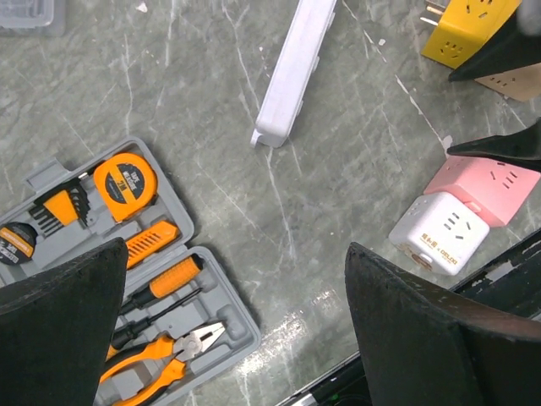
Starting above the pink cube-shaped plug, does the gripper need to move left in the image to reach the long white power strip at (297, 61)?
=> Yes.
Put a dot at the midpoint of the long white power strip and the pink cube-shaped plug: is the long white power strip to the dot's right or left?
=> Left.
